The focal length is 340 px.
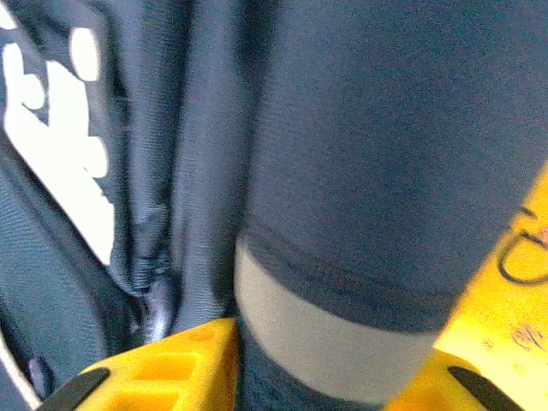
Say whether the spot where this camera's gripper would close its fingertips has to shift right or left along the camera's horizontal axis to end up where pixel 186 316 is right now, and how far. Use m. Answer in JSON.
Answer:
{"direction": "left", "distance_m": 0.030}

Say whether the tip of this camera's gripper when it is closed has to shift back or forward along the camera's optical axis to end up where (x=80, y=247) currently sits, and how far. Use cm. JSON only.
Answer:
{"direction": "forward", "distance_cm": 5.3}

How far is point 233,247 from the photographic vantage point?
9.2 centimetres

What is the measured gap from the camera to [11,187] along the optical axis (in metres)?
0.153

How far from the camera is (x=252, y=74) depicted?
7.5 cm

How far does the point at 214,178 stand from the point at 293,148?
0.034m

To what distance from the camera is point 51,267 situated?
15.3 cm

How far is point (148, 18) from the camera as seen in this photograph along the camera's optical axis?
89 millimetres

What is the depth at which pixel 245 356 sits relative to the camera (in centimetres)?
7.6

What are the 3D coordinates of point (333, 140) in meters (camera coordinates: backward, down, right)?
(-0.056, -0.011, 0.010)

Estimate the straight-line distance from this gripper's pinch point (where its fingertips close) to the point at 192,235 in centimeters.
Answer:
3.7

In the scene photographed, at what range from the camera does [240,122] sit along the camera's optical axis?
80 millimetres

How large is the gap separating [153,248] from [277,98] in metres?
0.079

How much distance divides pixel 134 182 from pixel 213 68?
52mm

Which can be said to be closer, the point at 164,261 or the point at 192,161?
the point at 192,161

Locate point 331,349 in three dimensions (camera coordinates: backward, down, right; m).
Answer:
(-0.061, 0.026, 0.010)

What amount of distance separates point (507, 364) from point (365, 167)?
0.289 feet

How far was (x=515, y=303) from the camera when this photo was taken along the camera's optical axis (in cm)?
9.3

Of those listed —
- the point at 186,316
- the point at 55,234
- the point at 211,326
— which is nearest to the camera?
the point at 211,326

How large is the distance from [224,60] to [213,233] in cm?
4.4

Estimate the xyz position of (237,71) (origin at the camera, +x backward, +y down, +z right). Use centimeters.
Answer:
(-7.6, -3.1, -0.9)

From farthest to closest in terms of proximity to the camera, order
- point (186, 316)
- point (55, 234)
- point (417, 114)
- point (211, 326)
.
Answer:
1. point (55, 234)
2. point (186, 316)
3. point (211, 326)
4. point (417, 114)

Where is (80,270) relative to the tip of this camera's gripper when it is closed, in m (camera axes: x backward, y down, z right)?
(-0.052, -0.007, -0.087)

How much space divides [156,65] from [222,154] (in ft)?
0.117

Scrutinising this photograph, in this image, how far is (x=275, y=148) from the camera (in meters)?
0.063

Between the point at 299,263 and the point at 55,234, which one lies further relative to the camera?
the point at 55,234

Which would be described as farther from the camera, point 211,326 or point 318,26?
point 211,326
